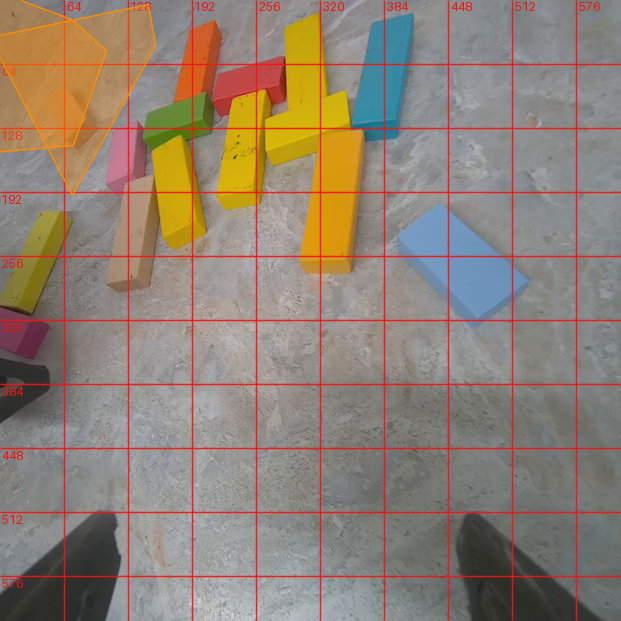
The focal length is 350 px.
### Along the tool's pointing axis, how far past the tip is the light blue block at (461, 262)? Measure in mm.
111 millimeters ahead.

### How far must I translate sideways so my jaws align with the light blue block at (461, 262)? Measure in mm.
Best guess: 90 millimeters right.

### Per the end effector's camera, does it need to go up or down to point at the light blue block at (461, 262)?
Looks like up.

